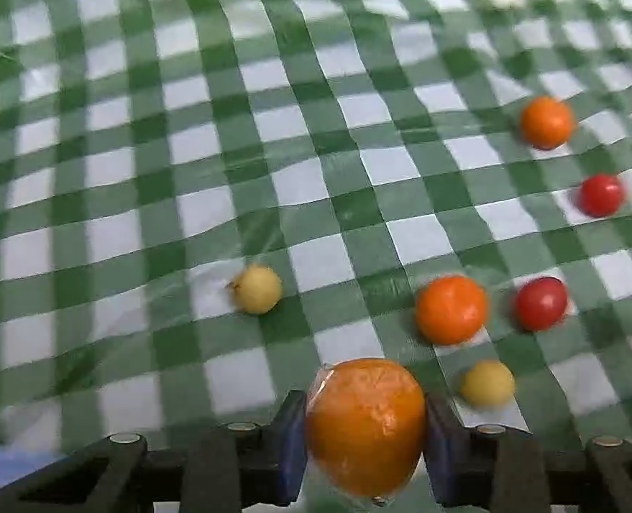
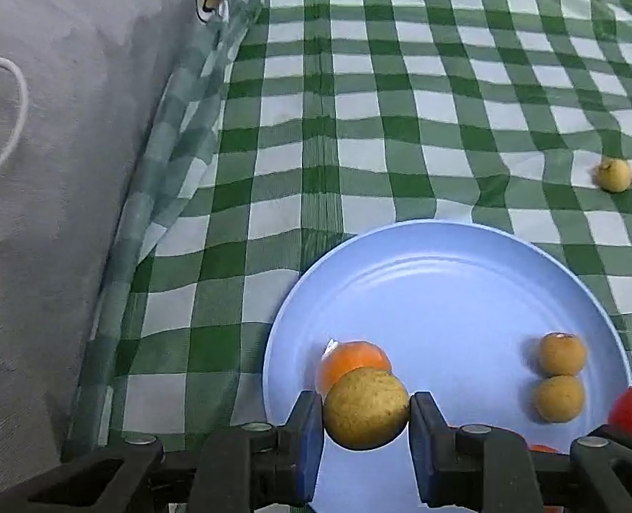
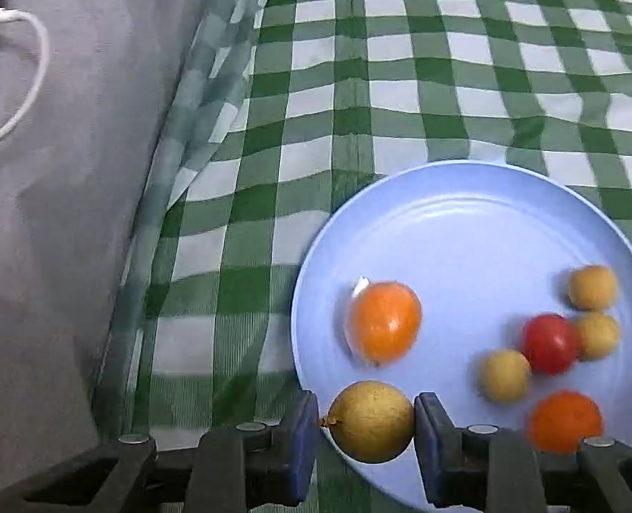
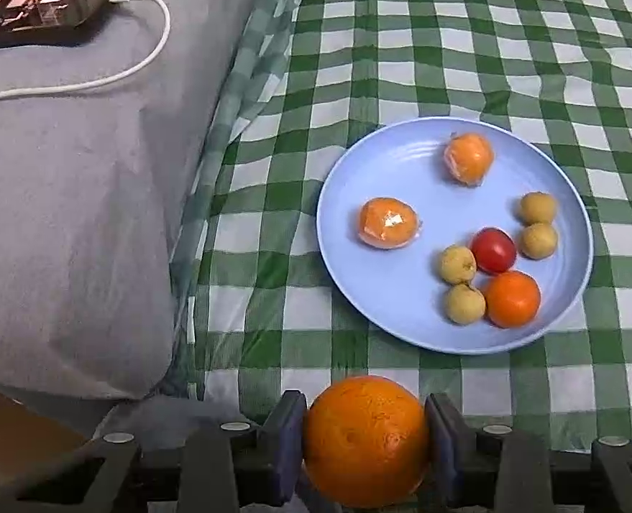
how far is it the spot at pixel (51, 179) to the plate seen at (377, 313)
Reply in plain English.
Estimated: 211 mm.
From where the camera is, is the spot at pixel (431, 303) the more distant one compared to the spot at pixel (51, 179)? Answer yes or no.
Yes.
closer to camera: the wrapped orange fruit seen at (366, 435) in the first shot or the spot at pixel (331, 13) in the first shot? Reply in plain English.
That's the wrapped orange fruit seen at (366, 435) in the first shot.
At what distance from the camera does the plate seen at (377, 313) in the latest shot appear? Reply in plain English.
The plate seen at (377, 313) in the latest shot sits about 337 mm away.
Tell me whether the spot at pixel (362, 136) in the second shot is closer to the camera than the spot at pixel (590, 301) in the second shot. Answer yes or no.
No.
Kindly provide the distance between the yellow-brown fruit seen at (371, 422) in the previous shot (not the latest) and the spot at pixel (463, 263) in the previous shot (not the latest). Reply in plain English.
170 mm
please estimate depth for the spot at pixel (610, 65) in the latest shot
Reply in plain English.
Its depth is about 460 mm.
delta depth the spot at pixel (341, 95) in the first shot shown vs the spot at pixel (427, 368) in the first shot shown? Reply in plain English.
Something like 106 mm.
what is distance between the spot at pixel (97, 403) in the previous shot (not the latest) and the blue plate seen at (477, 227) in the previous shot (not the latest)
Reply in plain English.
Close to 224 mm.
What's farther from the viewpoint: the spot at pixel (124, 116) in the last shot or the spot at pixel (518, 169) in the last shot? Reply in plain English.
My answer is the spot at pixel (518, 169) in the last shot.
